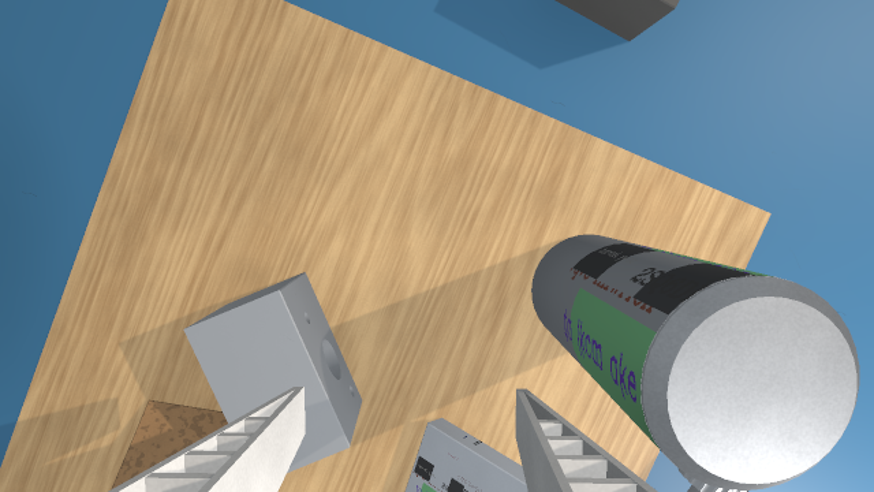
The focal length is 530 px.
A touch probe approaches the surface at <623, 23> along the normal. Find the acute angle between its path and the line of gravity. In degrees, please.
about 90 deg
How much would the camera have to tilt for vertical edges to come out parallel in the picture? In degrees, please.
about 84 deg
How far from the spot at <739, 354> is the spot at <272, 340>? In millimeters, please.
about 158mm
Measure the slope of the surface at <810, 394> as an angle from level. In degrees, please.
about 0 deg
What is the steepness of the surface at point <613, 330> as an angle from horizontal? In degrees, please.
about 90 deg
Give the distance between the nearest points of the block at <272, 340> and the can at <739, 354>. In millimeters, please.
about 93mm
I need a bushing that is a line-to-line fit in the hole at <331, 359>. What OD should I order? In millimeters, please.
about 19mm
